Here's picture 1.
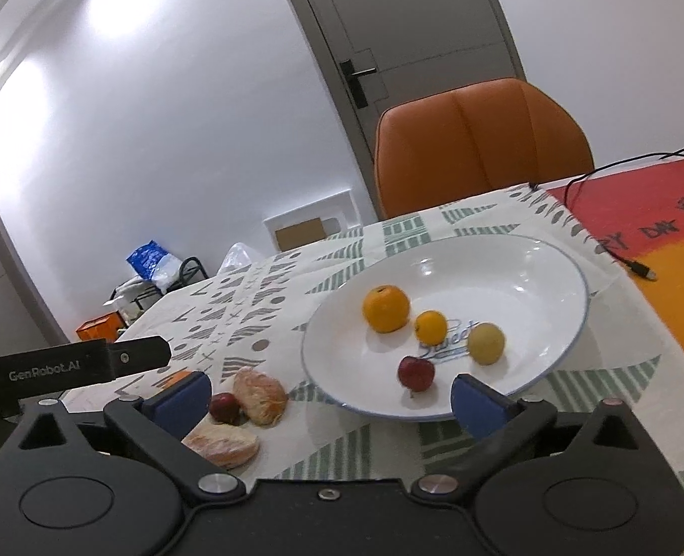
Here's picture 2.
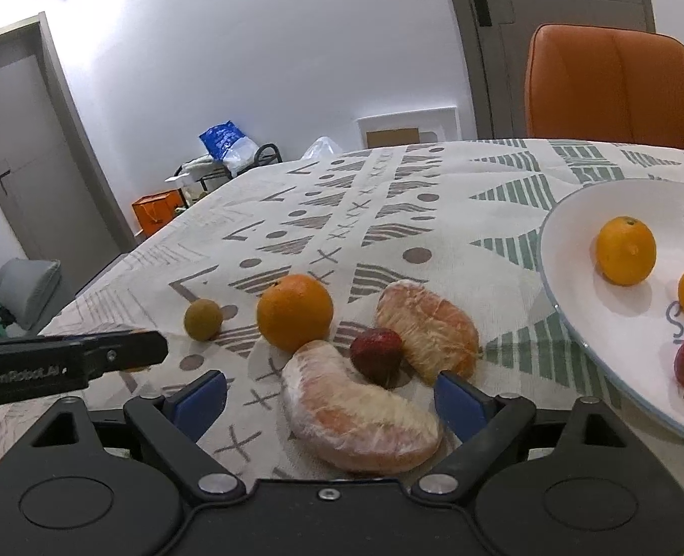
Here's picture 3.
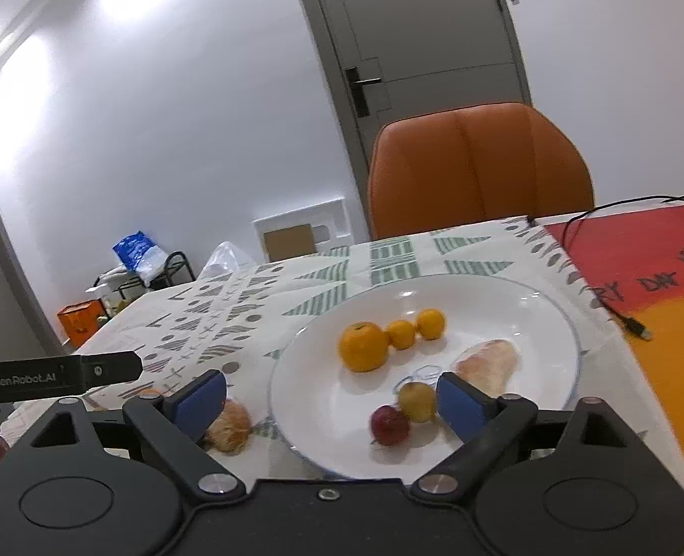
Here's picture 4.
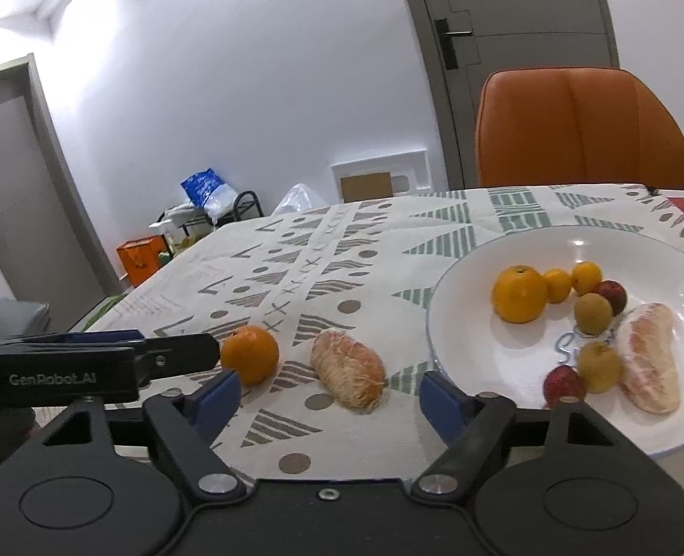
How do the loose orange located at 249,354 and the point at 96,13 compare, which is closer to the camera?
The loose orange located at 249,354.
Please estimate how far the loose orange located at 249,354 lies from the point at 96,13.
About 2669 millimetres.
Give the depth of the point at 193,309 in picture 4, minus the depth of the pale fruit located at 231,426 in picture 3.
119 millimetres.
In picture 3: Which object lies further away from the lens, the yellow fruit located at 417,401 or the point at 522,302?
The point at 522,302.
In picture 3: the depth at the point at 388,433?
About 203 millimetres.
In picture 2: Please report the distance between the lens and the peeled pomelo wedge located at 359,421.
About 137 millimetres.
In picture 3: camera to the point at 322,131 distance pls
About 1609 millimetres.
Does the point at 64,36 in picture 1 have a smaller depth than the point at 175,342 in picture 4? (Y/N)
N.
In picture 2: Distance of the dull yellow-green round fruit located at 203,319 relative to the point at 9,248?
About 2385 millimetres.
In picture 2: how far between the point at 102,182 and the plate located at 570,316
About 2819 millimetres.
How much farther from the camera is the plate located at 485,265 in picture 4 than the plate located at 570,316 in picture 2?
128 millimetres.
